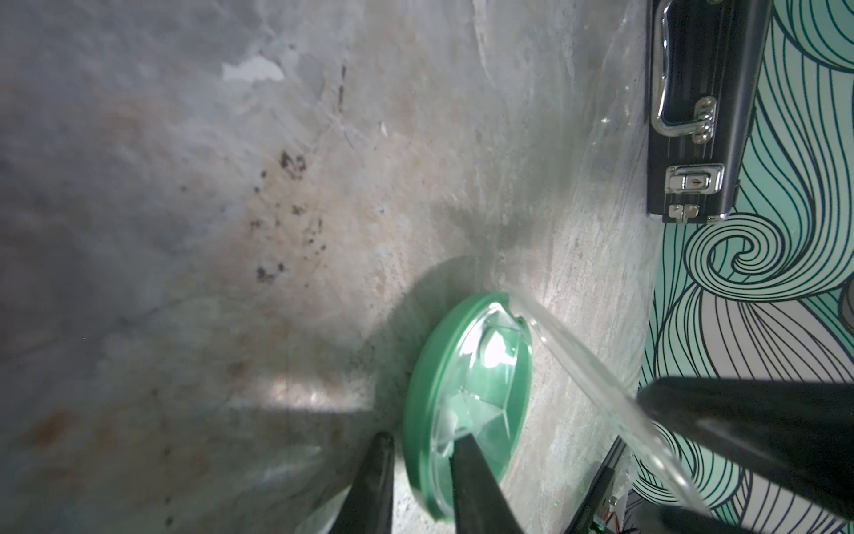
To get the tool pointing straight at the large black case at 693,115, which way do I go and by how much? -> 22.7cm to the right and 8.4cm up, then it's aligned.
Report the distance the large black case at 693,115 lies ahead of the fingertips along the gripper's heading. -> 21.3cm.
